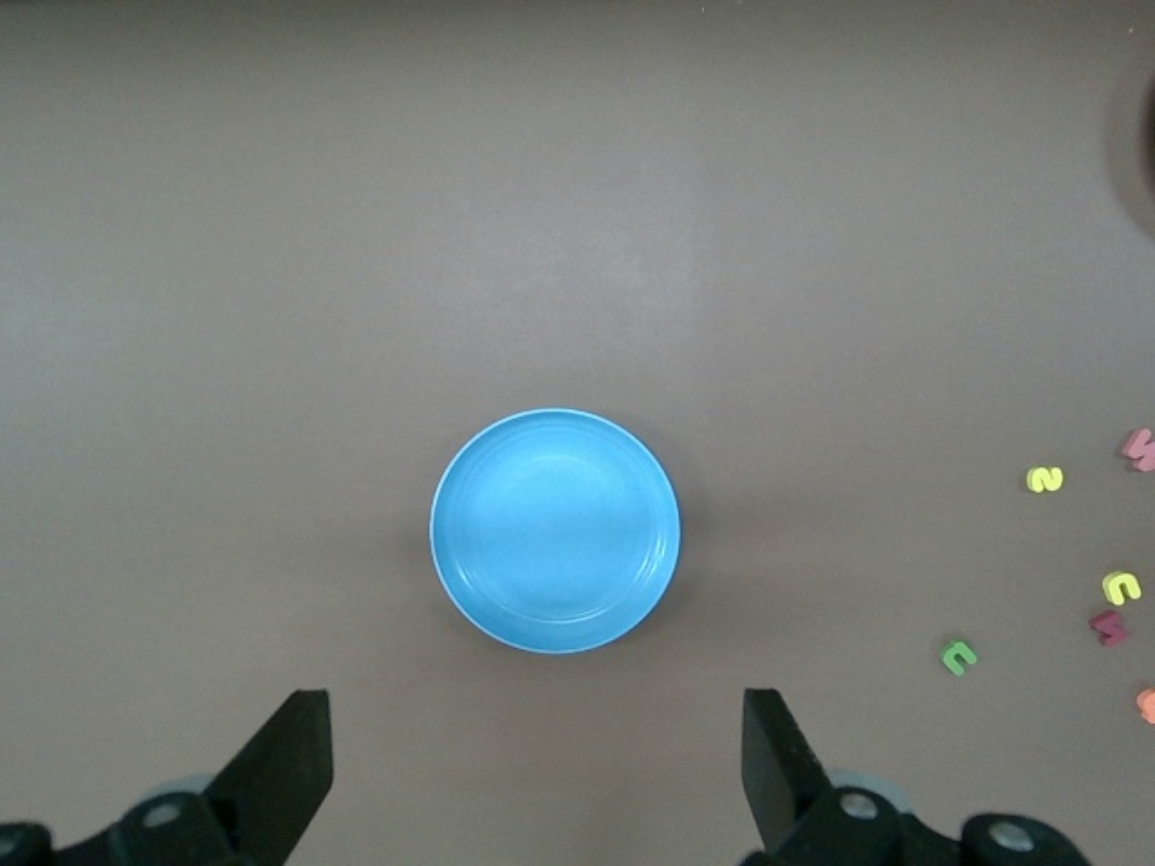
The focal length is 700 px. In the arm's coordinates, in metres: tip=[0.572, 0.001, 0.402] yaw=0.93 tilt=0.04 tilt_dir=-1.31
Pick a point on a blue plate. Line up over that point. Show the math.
Blue plate: at (554, 533)
Going straight down, the gripper lands at: (584, 456)
Gap right in the image ≈ -0.026 m
Gap up in the image ≈ -0.063 m
Image right, in the arm's axes = (cos(yaw), sin(yaw)) = (cos(0.93), sin(0.93)) = (0.598, 0.802)
Image up, in the arm's axes = (-sin(yaw), cos(yaw)) = (-0.802, 0.598)
Move = gap right * image right + gap up * image up = -0.026 * (0.598, 0.802) + (-0.063) * (-0.802, 0.598) = (0.035, -0.059) m
Goal = tip + move = (0.572, 0.001) + (0.035, -0.059) = (0.607, -0.058) m
Length of the move = sqrt(0.035^2 + (-0.059)^2) = 0.069 m
Lined up already (within 0.02 m)? 0.069 >= 0.02, so no
